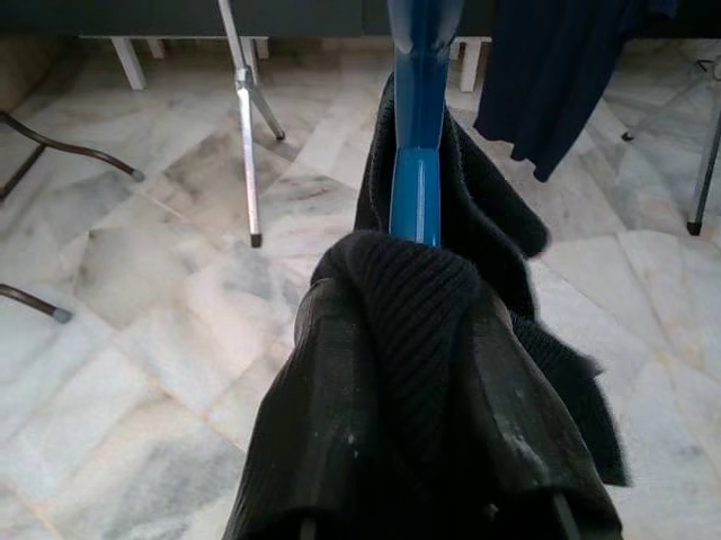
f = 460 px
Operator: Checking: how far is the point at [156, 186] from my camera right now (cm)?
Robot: 119.3
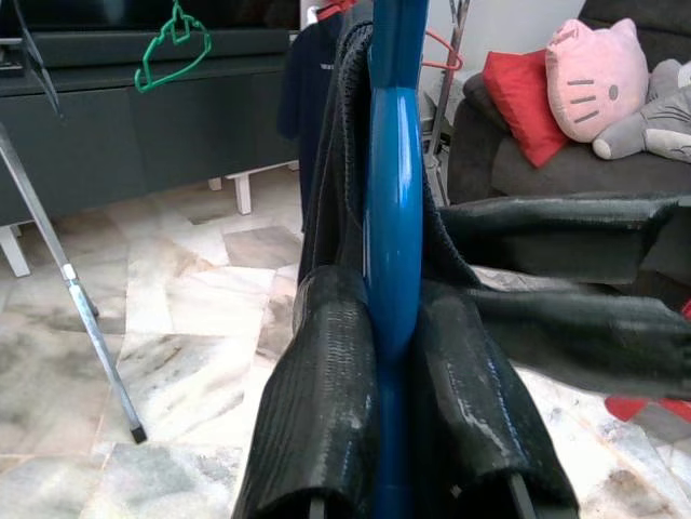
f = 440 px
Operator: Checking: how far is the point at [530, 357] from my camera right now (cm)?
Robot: 9.5
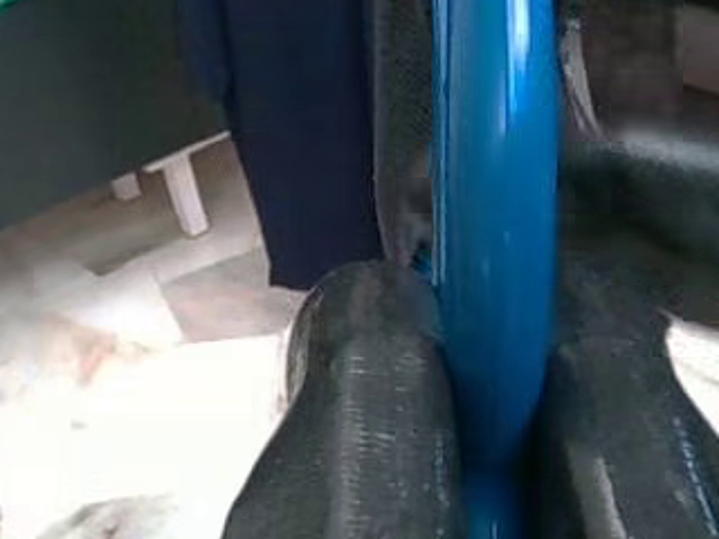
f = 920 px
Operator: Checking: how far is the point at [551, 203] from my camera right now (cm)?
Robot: 7.3
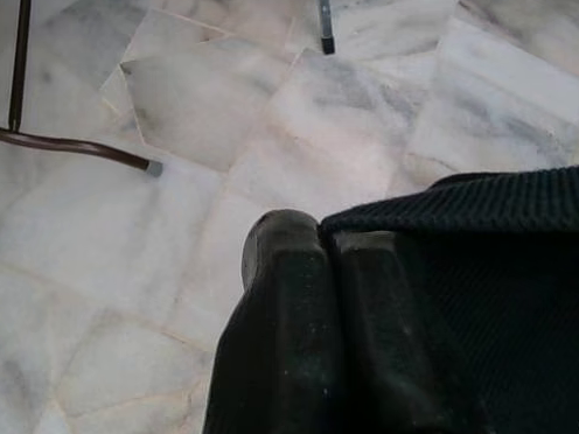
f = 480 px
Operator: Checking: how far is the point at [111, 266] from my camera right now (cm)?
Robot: 73.5
